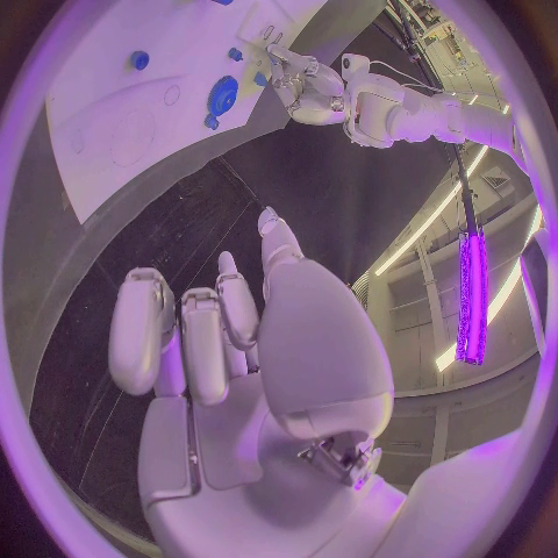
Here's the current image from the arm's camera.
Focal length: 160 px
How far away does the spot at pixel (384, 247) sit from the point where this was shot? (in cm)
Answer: 112 centimetres
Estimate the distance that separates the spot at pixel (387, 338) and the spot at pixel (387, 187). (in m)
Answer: 1.82 metres
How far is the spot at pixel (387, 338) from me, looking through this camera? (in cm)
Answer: 189 centimetres
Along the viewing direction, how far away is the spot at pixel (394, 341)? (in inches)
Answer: 79 inches
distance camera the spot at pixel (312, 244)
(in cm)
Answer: 123 centimetres
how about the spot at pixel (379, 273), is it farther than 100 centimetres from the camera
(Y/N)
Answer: Y
